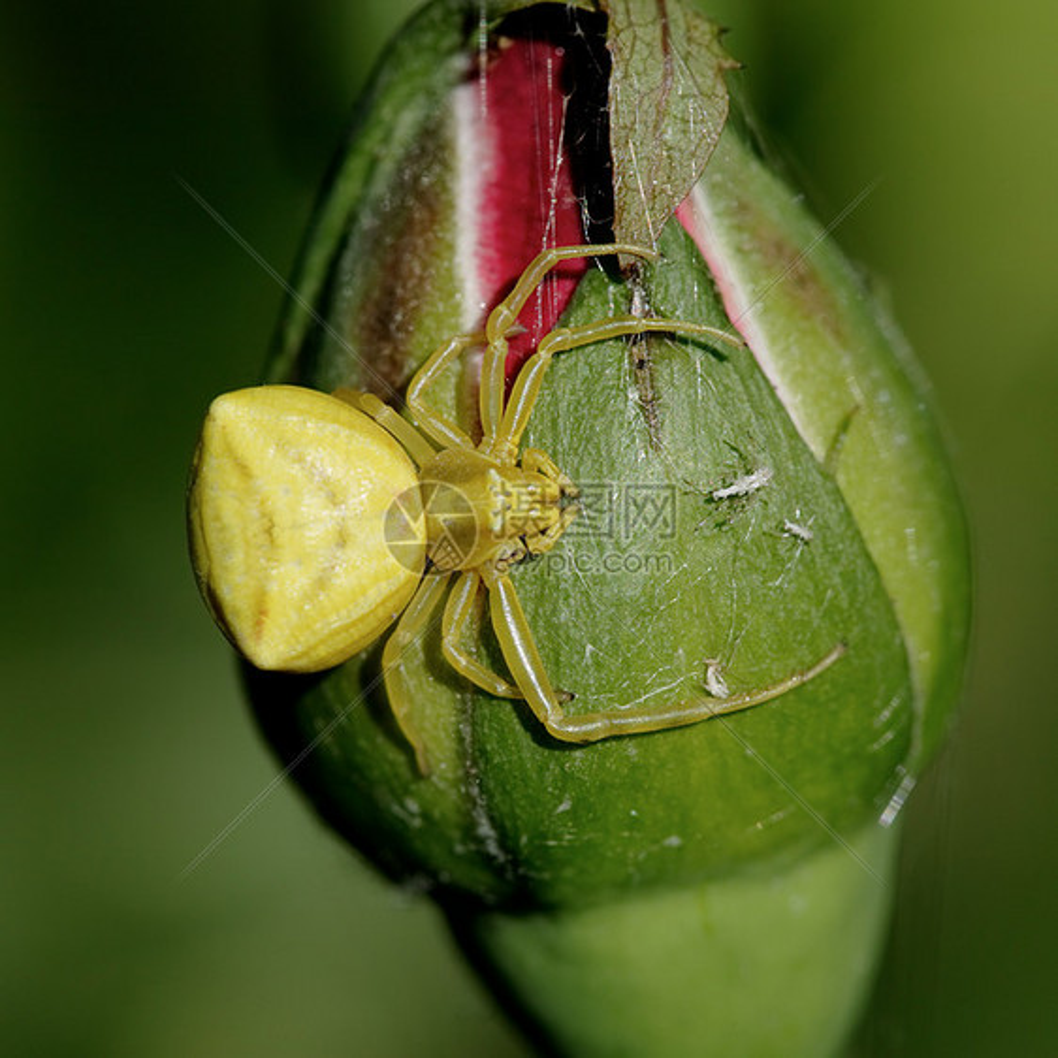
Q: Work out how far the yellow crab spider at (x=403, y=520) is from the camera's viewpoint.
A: Approximately 5 centimetres.
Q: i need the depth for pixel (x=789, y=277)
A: Depth: 5 centimetres.
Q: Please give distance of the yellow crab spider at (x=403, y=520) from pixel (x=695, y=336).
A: The distance is about 1 centimetre.
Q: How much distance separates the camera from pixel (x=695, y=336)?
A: Looks like 4 centimetres.
